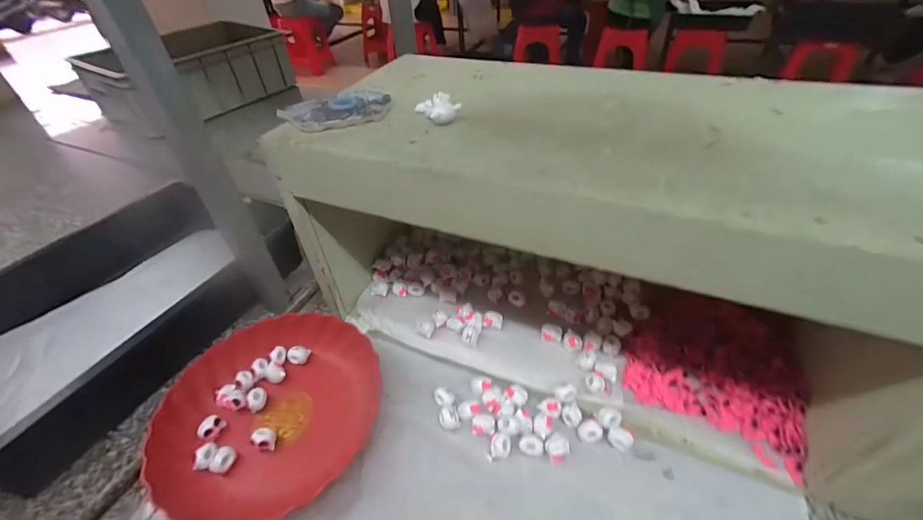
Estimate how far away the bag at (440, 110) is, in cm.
39.0
